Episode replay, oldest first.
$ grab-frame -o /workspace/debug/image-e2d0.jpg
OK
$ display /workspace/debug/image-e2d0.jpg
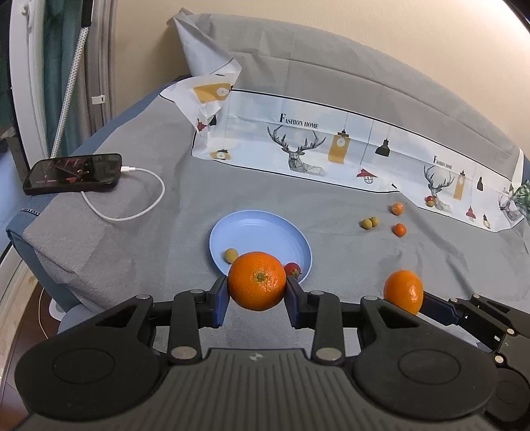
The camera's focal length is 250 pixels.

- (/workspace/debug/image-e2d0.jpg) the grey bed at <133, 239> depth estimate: 13 inches.
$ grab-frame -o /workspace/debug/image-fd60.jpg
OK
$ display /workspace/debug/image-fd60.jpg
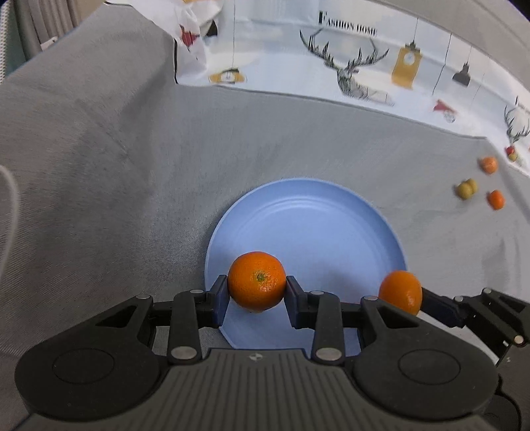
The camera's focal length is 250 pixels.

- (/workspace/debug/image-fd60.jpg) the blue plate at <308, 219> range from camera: 10 inches.
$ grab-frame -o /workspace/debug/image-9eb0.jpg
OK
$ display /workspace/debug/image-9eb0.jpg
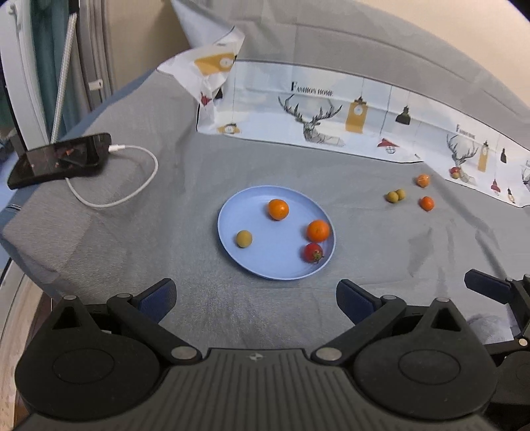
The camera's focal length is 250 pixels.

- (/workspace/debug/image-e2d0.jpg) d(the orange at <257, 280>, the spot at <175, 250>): 13 inches.
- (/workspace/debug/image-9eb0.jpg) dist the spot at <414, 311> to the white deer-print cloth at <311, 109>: 28 inches.
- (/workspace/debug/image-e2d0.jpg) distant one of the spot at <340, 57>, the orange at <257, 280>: The spot at <340, 57>.
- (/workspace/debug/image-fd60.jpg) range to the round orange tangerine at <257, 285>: 5 inches.
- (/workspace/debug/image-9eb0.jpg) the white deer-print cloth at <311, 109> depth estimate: 26 inches.
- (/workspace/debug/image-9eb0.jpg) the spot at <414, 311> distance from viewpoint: 3 inches.
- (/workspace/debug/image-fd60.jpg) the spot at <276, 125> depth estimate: 13 inches.
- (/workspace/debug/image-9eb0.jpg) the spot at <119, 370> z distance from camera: 2 inches.
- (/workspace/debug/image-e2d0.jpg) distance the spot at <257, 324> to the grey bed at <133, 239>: 9 inches.
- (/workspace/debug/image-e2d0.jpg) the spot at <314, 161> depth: 30 inches.
